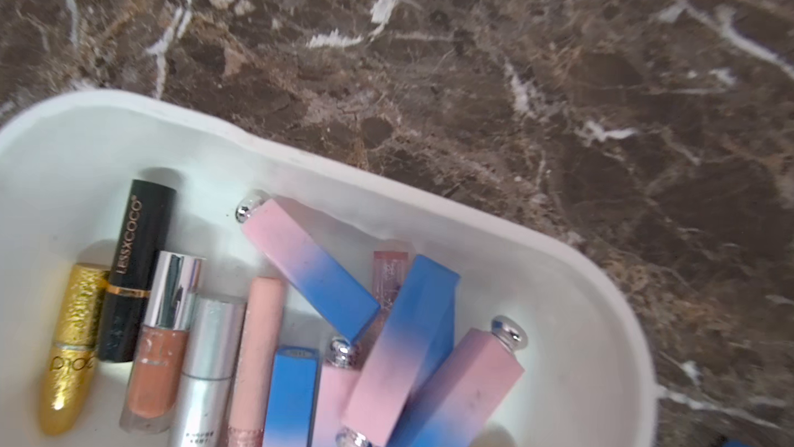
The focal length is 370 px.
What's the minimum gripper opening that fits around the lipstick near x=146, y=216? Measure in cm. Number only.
1.8
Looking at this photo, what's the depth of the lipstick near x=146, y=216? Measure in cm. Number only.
17.2
